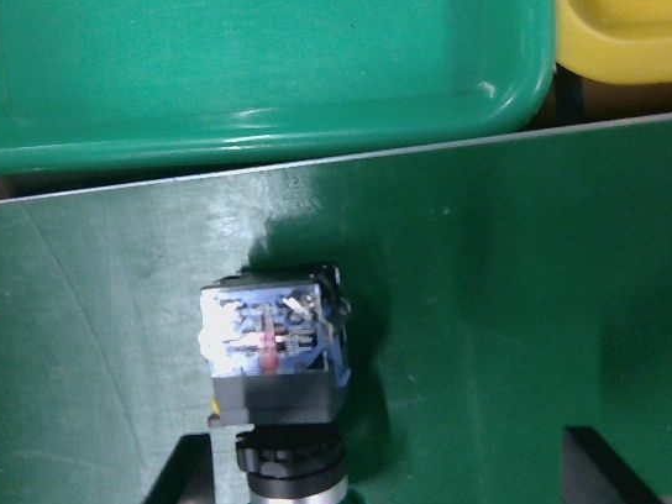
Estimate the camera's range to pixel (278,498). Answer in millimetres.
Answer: Looks like 151 millimetres.
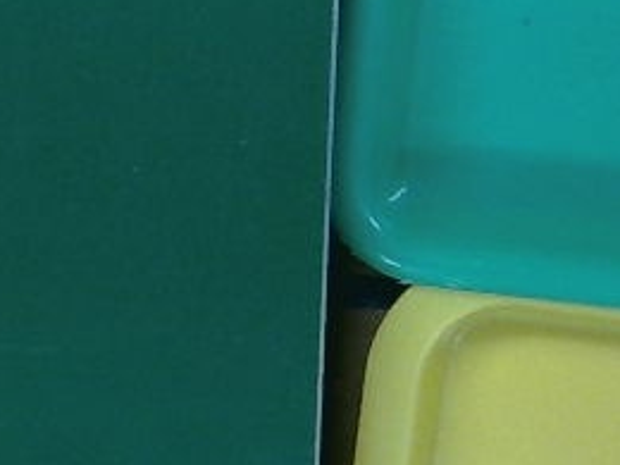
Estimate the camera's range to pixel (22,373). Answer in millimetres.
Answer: Looks like 260 millimetres.
